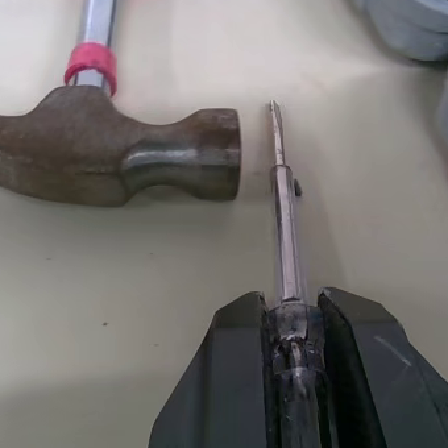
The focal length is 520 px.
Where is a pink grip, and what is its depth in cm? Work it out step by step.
Location: (90, 56)
Endpoints: (70, 60), (116, 72)
Span in the image = √((116 − 70)² + (72 − 60)²) = 48 px
Physical span ≈ 1.1 cm
Distance from the camera = focal length × physical span / span in the image = 520 × 1.1 / 48 = 11.9 cm
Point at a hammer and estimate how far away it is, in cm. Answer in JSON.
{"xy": [75, 152], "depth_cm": 10.7}
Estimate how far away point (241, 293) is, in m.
0.10
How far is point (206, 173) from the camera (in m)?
0.11
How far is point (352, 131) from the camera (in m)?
0.12
